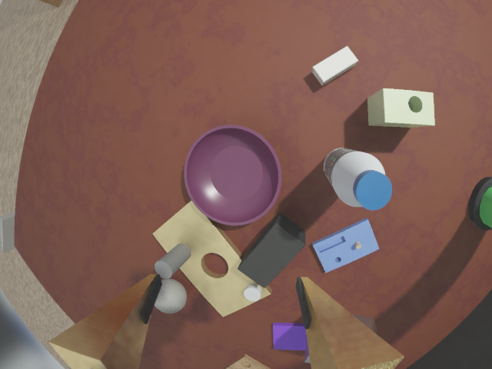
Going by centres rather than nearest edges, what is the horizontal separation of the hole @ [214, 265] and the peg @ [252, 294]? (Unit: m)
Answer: 0.08 m
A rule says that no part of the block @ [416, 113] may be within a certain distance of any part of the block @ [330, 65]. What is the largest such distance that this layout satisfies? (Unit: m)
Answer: 0.05 m
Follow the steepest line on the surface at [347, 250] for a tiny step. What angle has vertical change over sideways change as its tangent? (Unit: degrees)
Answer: 0°
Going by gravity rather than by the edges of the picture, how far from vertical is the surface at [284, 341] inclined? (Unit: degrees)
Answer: 90°
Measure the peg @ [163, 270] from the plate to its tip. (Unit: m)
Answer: 0.07 m
